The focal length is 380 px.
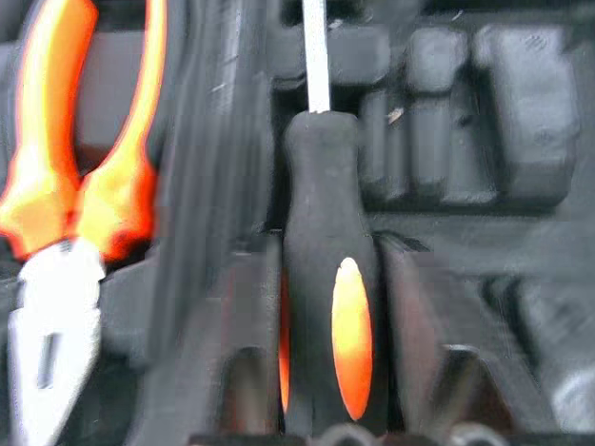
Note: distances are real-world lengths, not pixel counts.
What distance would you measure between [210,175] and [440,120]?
64 mm

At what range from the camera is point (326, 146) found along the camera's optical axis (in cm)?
8.8

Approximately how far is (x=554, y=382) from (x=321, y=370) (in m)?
0.056

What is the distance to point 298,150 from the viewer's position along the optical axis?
0.089 meters

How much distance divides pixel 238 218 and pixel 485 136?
71mm

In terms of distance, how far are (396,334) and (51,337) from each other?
8.5 centimetres

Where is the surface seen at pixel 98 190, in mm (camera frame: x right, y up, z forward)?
(-54, 9, 102)

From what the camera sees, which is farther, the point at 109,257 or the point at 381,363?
the point at 109,257

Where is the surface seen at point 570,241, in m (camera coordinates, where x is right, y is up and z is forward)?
(0.073, -0.005, 0.101)

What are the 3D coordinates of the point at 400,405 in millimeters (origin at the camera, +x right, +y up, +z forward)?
(20, -36, 73)

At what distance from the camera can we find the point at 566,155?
0.096m

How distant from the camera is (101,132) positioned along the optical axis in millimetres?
116

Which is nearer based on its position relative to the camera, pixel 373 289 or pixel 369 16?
pixel 373 289

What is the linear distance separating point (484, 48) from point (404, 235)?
0.059 metres

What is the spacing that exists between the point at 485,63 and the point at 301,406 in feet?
0.335

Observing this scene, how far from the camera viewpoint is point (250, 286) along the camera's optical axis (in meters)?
0.071

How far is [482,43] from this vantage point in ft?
0.356

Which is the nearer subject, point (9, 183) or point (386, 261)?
point (386, 261)

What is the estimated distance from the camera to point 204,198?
0.322 ft

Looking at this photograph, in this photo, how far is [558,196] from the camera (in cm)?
9.8

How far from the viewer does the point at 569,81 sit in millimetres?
102
